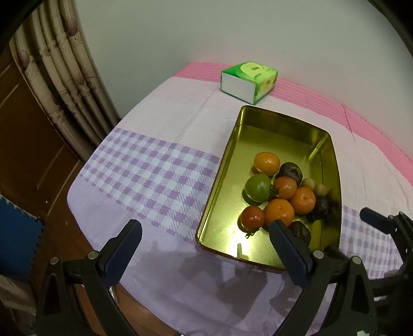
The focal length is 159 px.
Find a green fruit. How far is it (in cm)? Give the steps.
Pixel: (257, 187)
Edges: (252, 200), (264, 174)
Size in pixels = √((264 − 252)² + (200 − 174)²) = 29 px
True size ≈ 3.7 cm
Depth = focal length × true size / size in pixels = 159 × 3.7 / 29 = 20.3 cm
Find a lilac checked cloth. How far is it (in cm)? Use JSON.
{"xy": [144, 165], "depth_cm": 25.3}
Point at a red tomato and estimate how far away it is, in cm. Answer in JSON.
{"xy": [252, 217], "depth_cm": 17.7}
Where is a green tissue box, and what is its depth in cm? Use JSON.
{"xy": [249, 81], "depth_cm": 28.6}
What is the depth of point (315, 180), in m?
0.224
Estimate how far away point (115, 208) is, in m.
0.214
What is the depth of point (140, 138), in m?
0.285
